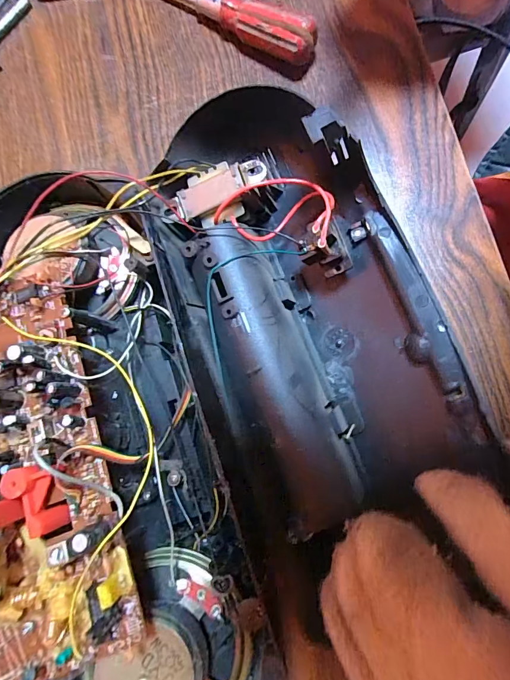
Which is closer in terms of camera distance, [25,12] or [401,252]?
[401,252]

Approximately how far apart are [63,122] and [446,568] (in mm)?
317

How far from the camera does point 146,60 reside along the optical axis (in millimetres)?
259

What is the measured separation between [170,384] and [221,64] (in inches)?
8.44

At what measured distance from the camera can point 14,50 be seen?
0.269 m

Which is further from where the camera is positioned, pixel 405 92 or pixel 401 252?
pixel 405 92

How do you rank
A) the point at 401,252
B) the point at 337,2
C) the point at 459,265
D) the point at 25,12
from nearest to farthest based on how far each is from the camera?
the point at 401,252
the point at 459,265
the point at 337,2
the point at 25,12

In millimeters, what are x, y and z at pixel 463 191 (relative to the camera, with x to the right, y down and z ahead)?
(132, -94, 220)

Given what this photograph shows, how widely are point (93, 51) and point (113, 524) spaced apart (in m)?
0.292

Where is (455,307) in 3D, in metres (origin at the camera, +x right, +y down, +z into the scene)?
(0.121, -0.020, 0.213)

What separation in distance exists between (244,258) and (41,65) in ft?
0.695

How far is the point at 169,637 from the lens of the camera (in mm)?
162

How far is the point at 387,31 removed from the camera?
240mm

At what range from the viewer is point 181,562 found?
185 millimetres

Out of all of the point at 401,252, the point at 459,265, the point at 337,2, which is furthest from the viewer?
the point at 337,2

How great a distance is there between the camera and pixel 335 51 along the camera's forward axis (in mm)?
242

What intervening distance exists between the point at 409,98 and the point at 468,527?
0.247 metres

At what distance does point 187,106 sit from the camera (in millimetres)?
251

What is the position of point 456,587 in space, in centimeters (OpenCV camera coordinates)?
(6.2, 7.4, 11.2)

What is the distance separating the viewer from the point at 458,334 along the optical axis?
21.1 cm

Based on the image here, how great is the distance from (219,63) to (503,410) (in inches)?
11.21

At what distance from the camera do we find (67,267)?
195mm

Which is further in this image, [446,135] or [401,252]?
[446,135]
